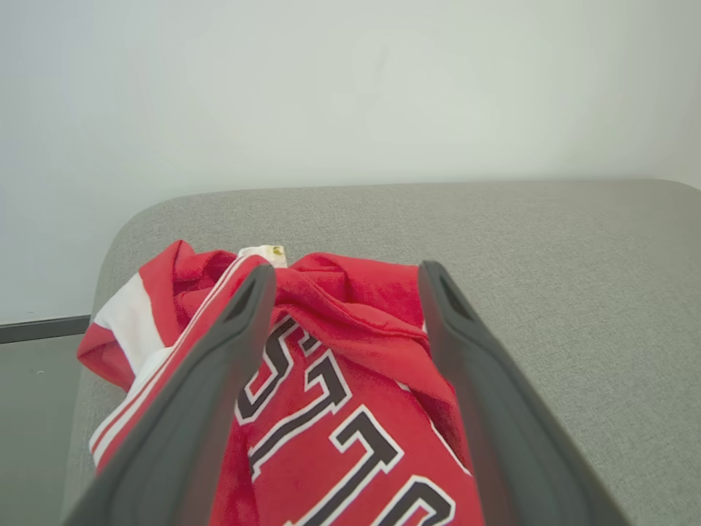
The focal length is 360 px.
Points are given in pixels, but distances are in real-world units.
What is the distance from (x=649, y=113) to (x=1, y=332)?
1.000 meters

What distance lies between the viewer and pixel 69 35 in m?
0.290

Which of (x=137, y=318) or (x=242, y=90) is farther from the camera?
(x=242, y=90)

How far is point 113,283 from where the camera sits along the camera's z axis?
30.1cm

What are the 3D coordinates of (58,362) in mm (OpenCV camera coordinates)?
(-436, 150, 500)

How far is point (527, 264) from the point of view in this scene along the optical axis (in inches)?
15.03

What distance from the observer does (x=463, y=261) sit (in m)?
0.370

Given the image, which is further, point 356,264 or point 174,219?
point 174,219

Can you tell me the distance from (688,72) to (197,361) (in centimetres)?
65.5

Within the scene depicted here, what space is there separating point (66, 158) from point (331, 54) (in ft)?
1.042

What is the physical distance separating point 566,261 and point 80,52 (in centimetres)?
52.5

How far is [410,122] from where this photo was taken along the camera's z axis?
435mm

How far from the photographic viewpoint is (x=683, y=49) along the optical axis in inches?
16.78

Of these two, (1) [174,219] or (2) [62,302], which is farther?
(2) [62,302]

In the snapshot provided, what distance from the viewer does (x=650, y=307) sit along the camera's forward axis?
373 millimetres

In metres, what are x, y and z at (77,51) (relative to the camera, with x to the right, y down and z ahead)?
(-0.250, -0.194, 0.302)

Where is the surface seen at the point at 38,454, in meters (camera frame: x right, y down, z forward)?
(-0.402, 0.249, 0.423)

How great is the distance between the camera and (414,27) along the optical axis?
34.9 cm

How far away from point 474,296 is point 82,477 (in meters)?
0.319

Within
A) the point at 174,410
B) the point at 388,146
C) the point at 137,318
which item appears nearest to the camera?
the point at 174,410

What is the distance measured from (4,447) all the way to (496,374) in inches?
24.74

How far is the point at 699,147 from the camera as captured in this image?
570 millimetres

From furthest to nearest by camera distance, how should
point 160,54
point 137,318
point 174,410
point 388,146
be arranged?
1. point 388,146
2. point 160,54
3. point 137,318
4. point 174,410
